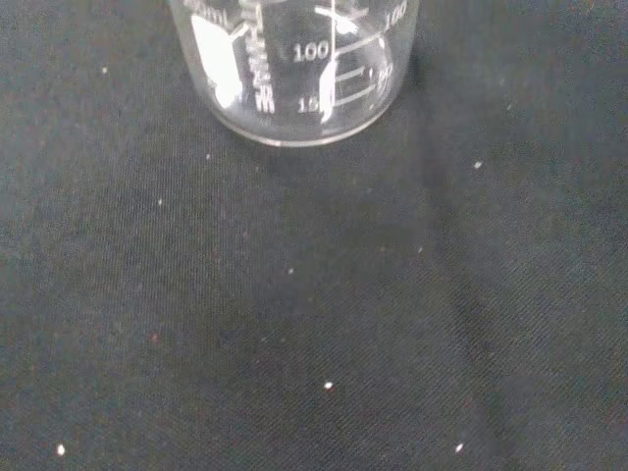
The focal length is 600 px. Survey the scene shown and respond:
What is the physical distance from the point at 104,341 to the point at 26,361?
0.057 feet

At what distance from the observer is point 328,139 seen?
0.543ft

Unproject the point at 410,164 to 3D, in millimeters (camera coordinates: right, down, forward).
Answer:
(25, -20, 163)

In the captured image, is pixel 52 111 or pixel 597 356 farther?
pixel 52 111

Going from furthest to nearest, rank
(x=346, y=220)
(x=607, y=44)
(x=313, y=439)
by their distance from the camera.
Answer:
(x=607, y=44), (x=346, y=220), (x=313, y=439)

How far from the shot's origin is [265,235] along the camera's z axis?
0.153 metres

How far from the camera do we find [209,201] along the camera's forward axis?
0.518ft

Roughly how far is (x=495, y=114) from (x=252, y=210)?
0.243 ft

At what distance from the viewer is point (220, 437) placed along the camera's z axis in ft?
0.426

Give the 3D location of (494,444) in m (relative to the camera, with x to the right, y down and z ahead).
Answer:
(0.038, 0.044, 0.128)

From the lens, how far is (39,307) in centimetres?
14.4

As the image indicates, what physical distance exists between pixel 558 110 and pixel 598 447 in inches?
3.61

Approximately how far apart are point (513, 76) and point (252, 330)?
0.107 metres

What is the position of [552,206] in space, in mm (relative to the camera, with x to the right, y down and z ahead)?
(61, -8, 156)

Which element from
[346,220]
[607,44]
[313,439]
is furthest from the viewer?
[607,44]

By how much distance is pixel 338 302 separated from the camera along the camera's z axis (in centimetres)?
14.4

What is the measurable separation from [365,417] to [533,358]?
0.133ft

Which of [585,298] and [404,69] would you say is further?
[404,69]

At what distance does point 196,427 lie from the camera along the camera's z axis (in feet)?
0.429

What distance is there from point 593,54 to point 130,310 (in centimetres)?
15.1

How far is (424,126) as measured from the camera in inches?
6.64

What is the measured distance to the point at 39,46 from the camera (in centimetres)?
18.5

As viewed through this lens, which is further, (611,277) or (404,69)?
(404,69)
